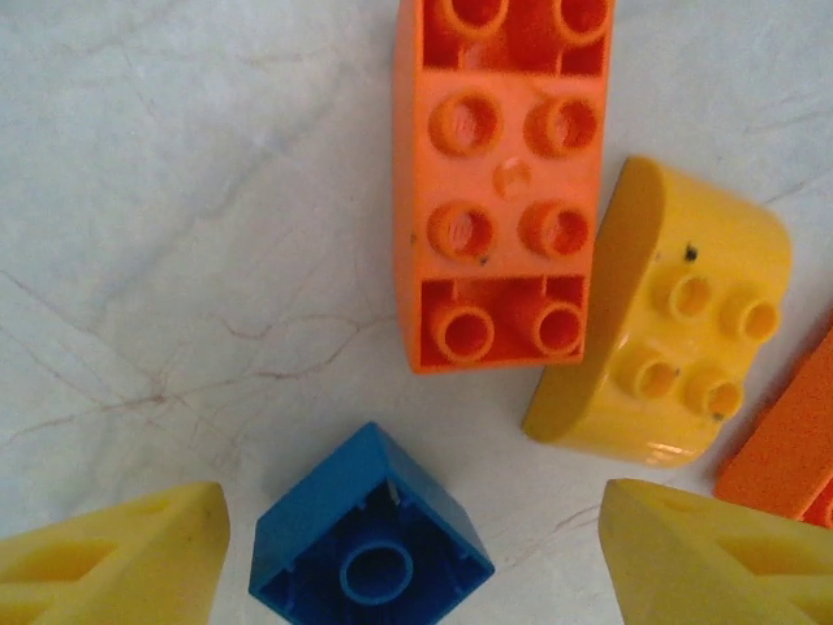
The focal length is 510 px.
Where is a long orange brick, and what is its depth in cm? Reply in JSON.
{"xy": [505, 195], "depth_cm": 7.9}
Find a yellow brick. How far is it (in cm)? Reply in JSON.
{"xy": [669, 340], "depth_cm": 9.4}
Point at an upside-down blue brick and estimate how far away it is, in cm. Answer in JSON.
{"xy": [371, 554], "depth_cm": 9.6}
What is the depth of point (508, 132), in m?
0.078
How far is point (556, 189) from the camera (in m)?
0.081
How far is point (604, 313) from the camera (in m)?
0.096
